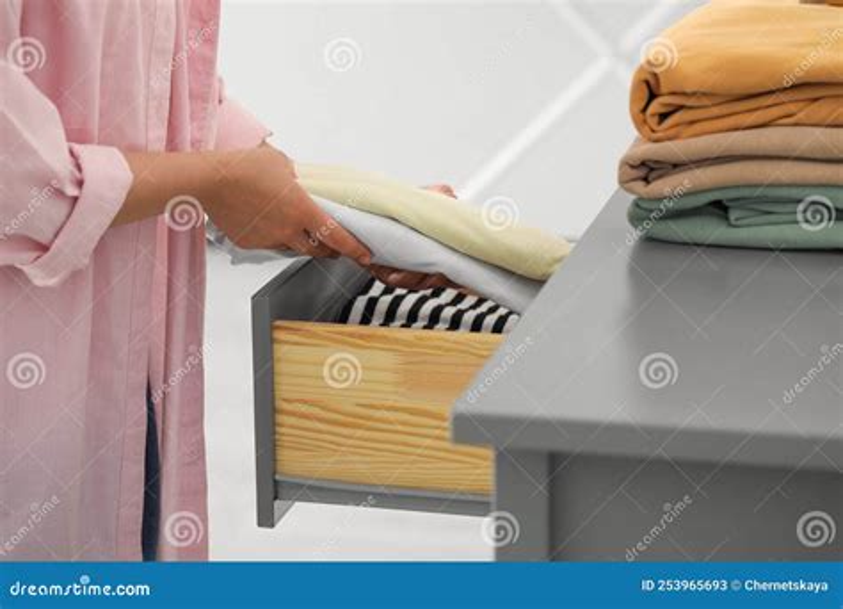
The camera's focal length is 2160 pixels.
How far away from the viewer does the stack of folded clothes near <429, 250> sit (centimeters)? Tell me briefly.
Somewhere near 191cm.
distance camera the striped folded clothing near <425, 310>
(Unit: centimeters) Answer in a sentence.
It's 197cm away.
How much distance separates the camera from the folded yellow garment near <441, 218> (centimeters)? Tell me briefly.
About 191cm from the camera.
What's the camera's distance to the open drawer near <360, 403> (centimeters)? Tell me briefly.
Estimated at 185cm.
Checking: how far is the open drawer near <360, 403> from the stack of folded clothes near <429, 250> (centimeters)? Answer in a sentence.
That's roughly 16cm.
